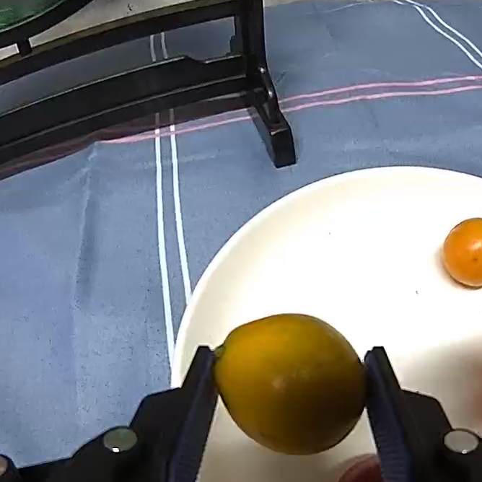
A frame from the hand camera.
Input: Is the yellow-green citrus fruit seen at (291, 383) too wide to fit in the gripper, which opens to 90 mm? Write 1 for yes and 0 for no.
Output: 0
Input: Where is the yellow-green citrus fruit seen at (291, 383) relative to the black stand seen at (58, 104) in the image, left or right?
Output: right
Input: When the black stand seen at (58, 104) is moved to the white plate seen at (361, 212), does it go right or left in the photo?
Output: right
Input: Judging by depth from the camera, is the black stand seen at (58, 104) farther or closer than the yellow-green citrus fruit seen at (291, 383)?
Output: farther
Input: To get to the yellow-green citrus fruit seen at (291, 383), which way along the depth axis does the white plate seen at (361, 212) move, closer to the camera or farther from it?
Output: closer
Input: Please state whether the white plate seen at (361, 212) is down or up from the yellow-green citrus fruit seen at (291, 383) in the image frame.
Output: up
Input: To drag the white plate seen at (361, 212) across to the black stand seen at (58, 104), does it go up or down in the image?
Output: up
